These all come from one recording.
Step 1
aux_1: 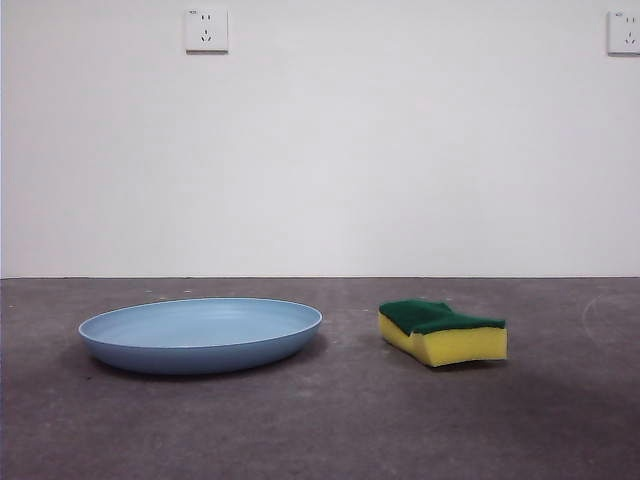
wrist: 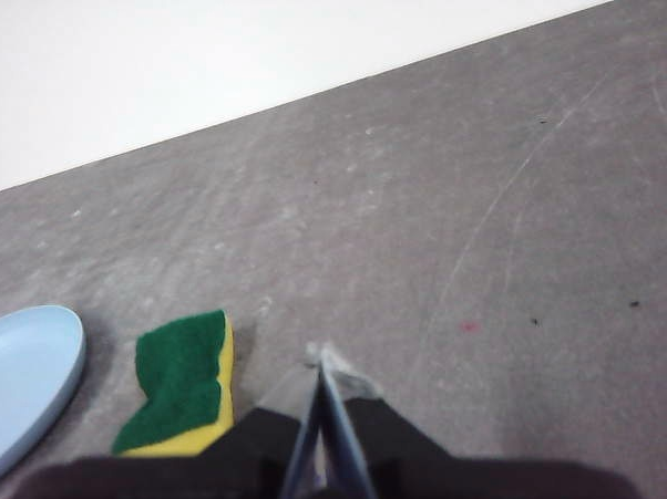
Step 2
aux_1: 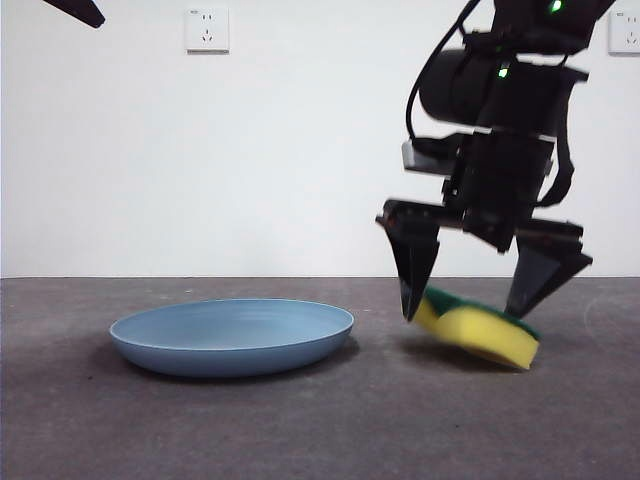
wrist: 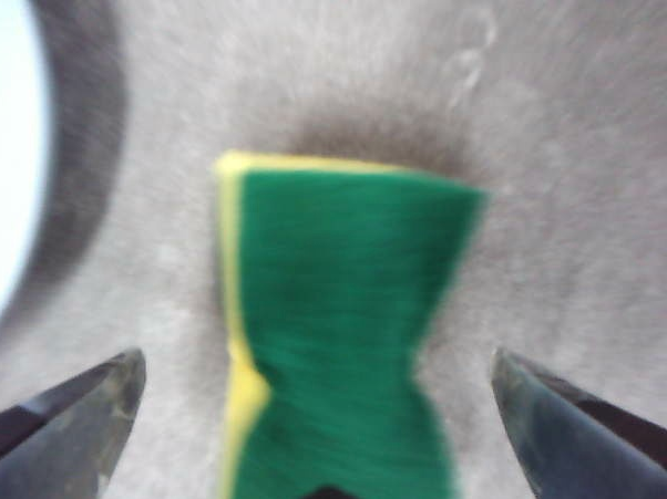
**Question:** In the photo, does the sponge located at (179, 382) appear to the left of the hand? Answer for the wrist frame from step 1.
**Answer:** yep

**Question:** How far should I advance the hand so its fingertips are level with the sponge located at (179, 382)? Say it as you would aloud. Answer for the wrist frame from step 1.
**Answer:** fourteen centimetres

